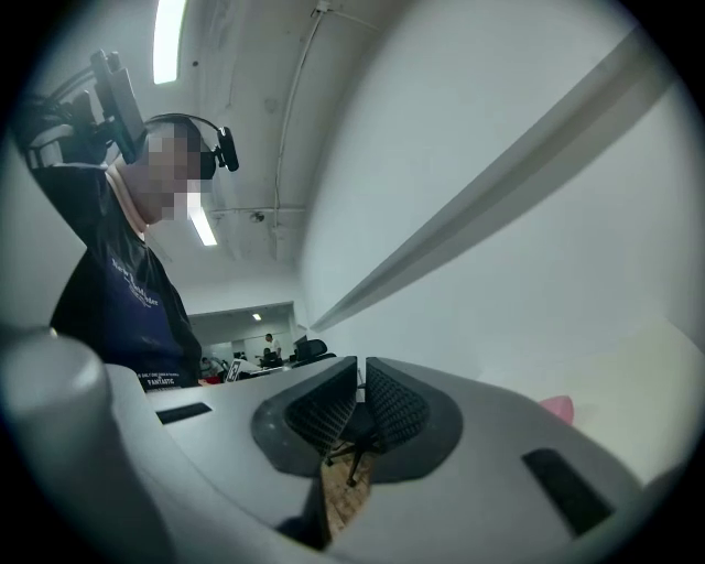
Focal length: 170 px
How far back is pixel (242, 303) relative to pixel (435, 142), as seen by the camera?
Answer:
roughly 2.24 metres
How far back is pixel (332, 153) relative to pixel (483, 229), as seen by the camera?
Answer:
roughly 0.78 metres
How far back is pixel (224, 303) relative to pixel (409, 317), as seen by the camera?
Answer:
roughly 1.62 metres
Depth estimate for pixel (210, 342), please.
Answer:
roughly 3.87 metres
How long would a straight line from pixel (242, 303) to pixel (332, 153) be?
Answer:
roughly 2.91 metres
How far are pixel (435, 142) and pixel (224, 303) from each other?
Answer:
roughly 3.66 metres
